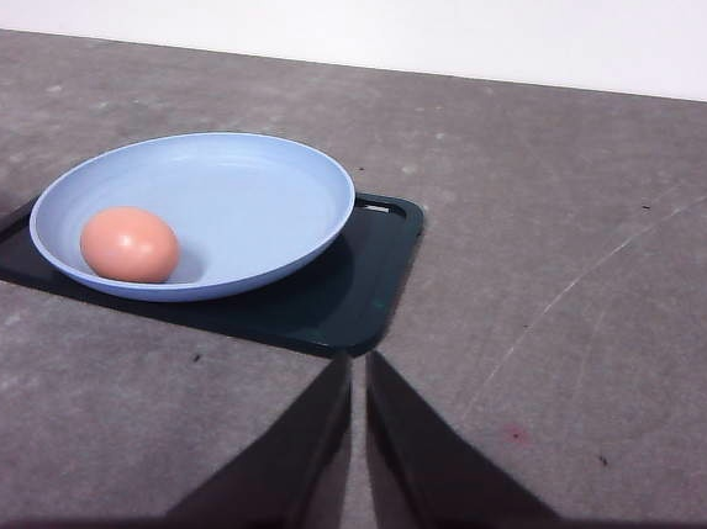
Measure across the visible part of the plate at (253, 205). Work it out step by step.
Real size ≈ 18.8 cm
Edges: (31, 233), (353, 201)
Size in pixels = √((353 - 31)² + (233 - 201)²) = 324 px
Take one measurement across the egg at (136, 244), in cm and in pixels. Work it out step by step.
Real size ≈ 5.2 cm
Edges: (80, 238), (178, 249)
Size in pixels = √((178 - 80)² + (249 - 238)²) = 99 px
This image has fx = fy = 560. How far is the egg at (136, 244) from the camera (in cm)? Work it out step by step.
Distance = focal length · real size / size in pixels = 560 · 5.2 / 99 = 29.4 cm
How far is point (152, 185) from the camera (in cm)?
41.0
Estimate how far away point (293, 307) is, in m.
0.315
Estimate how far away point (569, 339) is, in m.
0.307
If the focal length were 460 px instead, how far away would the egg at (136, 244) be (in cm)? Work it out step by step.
Distance = focal length · real size / size in pixels = 460 · 5.2 / 99 = 24.2 cm
